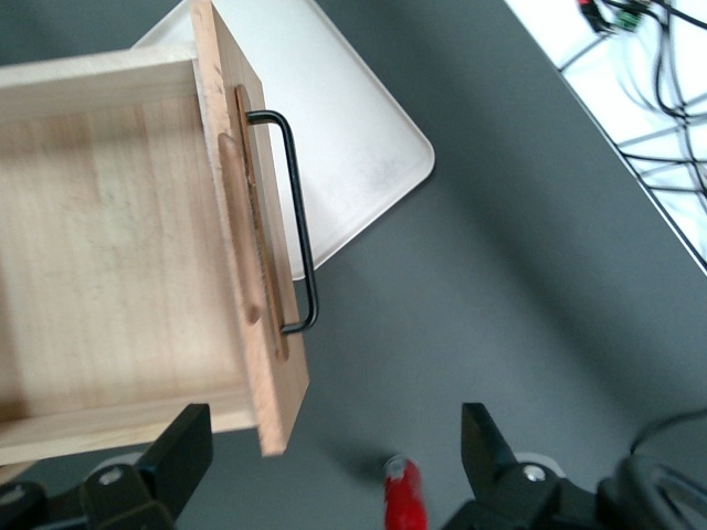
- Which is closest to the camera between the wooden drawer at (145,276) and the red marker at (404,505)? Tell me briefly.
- The wooden drawer, by the look of it.
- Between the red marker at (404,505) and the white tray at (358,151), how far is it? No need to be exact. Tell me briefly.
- About 44 cm, straight-line.
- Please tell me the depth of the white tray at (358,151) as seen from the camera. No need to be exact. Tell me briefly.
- Around 57 cm.
